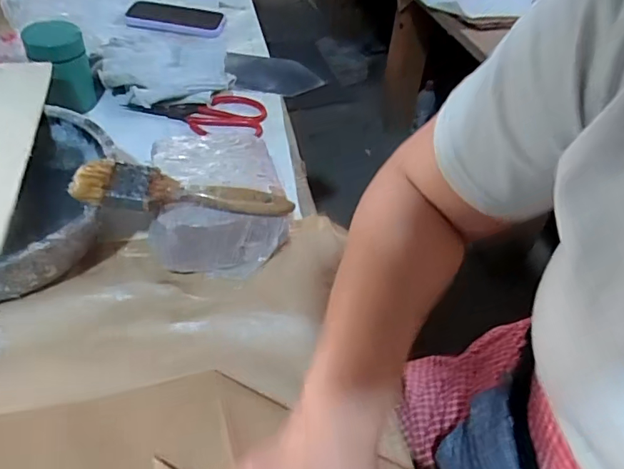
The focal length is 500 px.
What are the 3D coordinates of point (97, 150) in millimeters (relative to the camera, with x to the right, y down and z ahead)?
(-202, -79, 475)

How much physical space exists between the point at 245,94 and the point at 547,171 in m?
0.467

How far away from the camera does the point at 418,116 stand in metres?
1.712

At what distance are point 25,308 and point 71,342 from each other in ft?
0.166

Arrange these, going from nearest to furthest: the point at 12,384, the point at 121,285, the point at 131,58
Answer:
the point at 12,384 → the point at 121,285 → the point at 131,58

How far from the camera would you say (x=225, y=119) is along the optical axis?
638 mm

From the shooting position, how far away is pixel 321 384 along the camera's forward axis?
319 mm

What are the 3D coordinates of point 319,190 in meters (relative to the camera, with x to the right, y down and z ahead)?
(0.024, -0.142, 1.627)

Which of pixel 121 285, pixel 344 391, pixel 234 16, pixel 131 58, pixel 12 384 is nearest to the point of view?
pixel 344 391

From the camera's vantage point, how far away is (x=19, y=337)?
39.7 cm

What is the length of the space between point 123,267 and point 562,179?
36.6 cm

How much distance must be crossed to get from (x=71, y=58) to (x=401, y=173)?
0.425 m

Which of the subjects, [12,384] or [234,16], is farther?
[234,16]

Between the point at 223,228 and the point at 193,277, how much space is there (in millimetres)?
59

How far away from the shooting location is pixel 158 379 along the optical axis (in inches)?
15.51

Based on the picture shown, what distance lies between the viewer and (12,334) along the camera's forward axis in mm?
397

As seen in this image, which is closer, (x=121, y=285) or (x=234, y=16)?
(x=121, y=285)

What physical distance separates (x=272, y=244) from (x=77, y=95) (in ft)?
1.138

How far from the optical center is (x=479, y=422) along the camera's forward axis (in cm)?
37.5

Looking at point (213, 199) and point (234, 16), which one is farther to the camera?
point (234, 16)

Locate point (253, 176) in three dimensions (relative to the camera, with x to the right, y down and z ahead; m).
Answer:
(-0.055, -0.054, 0.476)

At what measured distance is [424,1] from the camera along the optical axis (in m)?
1.291

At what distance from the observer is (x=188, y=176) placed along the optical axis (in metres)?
0.467
